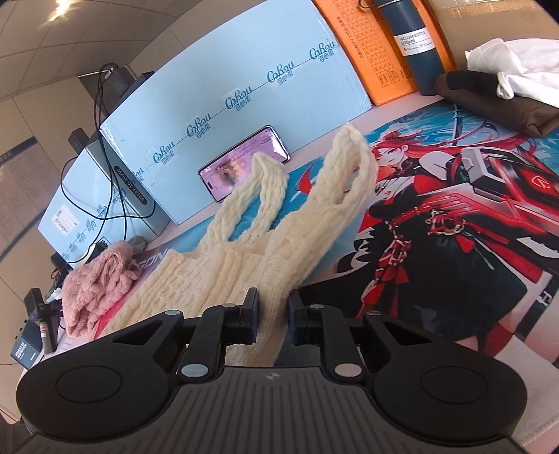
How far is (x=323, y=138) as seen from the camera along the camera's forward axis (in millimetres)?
447

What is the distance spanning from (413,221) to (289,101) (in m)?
0.341

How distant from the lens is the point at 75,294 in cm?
39.5

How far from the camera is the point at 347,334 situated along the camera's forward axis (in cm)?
7.5

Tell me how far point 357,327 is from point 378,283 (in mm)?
87

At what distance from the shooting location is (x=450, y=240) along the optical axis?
14.7cm

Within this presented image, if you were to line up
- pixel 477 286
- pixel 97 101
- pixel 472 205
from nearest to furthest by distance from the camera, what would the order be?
pixel 477 286
pixel 472 205
pixel 97 101

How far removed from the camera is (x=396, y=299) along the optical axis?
0.143 m

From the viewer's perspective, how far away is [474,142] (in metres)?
0.196

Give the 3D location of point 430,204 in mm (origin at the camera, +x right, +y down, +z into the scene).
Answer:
(129, -23, 182)

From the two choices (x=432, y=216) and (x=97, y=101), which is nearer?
(x=432, y=216)

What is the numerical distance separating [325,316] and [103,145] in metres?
0.616

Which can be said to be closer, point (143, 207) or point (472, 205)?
point (472, 205)

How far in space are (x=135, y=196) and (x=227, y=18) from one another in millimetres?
3897

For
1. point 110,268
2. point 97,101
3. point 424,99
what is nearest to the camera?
point 424,99

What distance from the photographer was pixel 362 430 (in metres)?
0.037

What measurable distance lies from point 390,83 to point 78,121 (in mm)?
3328

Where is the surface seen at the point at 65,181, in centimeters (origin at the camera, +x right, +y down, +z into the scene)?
(-51.9, -13.1, 50.3)

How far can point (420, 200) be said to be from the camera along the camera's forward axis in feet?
0.630

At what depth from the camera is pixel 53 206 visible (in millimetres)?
562

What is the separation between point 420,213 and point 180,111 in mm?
423

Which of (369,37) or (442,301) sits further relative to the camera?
(369,37)

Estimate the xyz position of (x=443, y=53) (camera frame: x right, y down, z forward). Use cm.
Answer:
(31.9, -33.0, 31.5)
